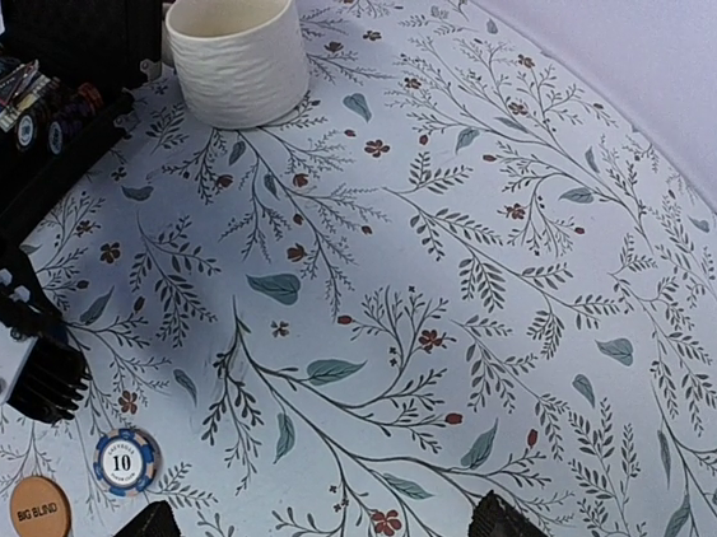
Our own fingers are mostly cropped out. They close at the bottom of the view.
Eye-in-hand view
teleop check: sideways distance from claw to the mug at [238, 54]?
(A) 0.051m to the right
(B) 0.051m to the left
B
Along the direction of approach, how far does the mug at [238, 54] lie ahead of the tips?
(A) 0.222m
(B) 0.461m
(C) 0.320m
A
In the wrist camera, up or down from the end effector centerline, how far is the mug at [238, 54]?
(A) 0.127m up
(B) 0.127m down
A
